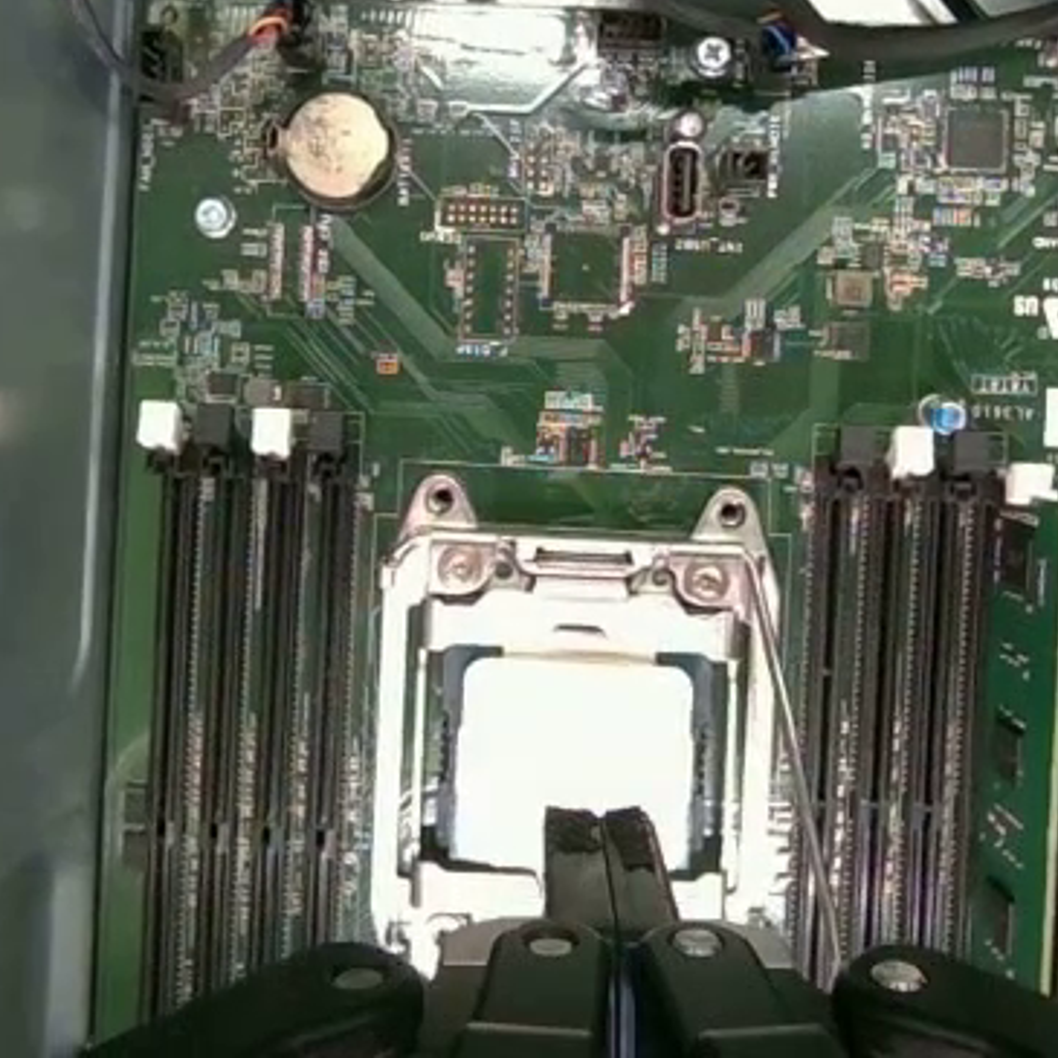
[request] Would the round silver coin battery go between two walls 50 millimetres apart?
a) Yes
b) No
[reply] a
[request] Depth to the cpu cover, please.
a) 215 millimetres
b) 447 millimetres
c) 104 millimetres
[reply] a
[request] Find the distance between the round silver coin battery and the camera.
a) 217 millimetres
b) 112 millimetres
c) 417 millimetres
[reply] a
